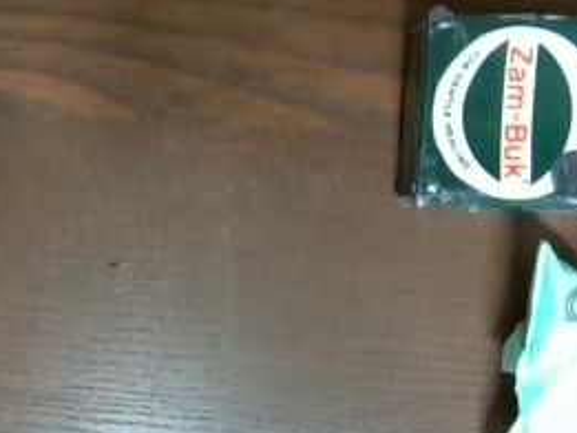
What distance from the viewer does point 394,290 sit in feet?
0.899

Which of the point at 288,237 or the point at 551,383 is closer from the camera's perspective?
the point at 551,383

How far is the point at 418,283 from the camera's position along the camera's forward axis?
0.275 m

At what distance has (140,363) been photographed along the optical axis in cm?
26.5

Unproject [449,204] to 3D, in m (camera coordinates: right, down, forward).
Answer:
(0.057, -0.004, 0.276)

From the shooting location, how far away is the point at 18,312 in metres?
0.260

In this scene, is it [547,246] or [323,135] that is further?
[323,135]

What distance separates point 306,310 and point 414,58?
0.096 m

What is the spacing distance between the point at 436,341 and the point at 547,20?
11.4 centimetres

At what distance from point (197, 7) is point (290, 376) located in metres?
0.140

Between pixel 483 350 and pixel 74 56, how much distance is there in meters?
0.186

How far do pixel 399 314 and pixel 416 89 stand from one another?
0.265ft

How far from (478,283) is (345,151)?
0.227ft

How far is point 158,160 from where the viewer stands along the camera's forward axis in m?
0.265

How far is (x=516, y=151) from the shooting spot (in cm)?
25.1

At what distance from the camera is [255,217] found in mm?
269

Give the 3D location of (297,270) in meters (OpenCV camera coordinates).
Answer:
(0.002, 0.020, 0.270)

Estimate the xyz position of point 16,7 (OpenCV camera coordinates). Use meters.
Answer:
(-0.100, -0.077, 0.260)

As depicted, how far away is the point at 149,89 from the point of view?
265mm

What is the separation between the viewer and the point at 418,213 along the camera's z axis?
0.275 meters
